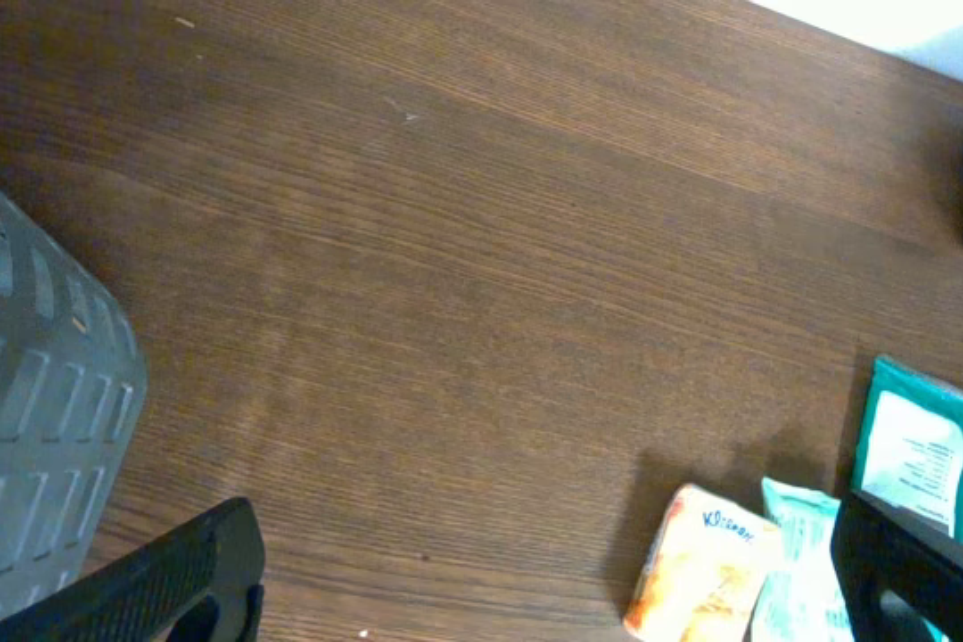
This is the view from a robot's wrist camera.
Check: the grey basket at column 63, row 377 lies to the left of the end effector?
Yep.
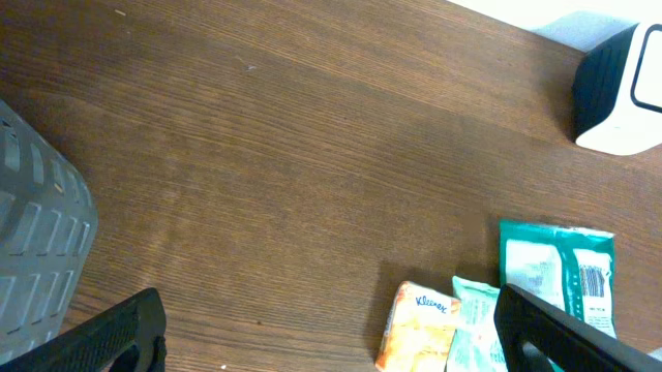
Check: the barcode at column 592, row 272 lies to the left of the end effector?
Nope.
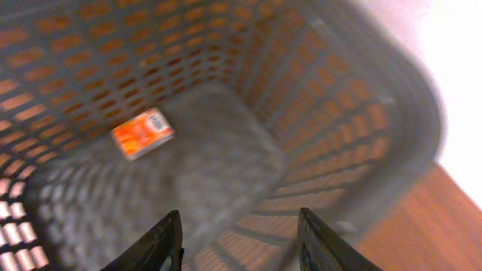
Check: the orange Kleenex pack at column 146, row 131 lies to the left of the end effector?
Yep.
